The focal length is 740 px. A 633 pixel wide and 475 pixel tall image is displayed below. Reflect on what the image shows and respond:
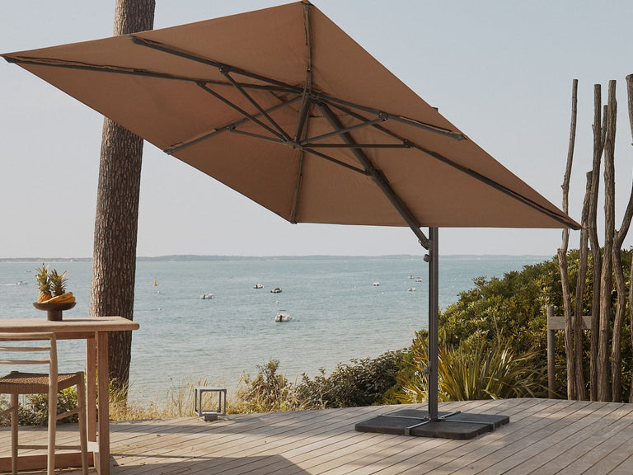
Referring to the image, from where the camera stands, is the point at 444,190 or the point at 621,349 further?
the point at 621,349

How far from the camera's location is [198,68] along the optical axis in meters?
3.42

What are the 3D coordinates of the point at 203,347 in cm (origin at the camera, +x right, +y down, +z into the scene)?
(-467, 457, 3055)

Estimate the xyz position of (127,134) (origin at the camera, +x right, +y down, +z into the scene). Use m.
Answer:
(-1.77, -0.96, 6.87)

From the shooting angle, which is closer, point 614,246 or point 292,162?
point 292,162

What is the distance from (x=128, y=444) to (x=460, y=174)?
256 centimetres

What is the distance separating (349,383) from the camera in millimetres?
7996

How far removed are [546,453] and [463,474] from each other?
70cm

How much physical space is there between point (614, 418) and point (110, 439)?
3429mm

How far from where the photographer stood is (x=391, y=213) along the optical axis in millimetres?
4898

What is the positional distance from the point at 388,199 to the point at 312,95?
1.28 metres

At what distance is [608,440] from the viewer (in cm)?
445

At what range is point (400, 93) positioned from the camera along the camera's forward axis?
3215 millimetres

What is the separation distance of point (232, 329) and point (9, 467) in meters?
30.8

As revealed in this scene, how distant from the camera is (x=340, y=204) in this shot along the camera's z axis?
500 cm

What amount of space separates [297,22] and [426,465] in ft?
7.74

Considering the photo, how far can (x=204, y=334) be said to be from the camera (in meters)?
33.0

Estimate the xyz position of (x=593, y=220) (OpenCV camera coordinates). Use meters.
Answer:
(2.18, -0.13, 5.79)

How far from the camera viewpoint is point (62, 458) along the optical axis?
3.90 meters

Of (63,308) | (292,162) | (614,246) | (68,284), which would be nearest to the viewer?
(63,308)

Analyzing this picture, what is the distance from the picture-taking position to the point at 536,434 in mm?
4664

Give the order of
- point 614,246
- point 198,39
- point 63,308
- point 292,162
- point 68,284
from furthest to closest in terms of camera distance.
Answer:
point 68,284, point 614,246, point 292,162, point 63,308, point 198,39

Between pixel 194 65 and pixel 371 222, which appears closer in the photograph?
pixel 194 65
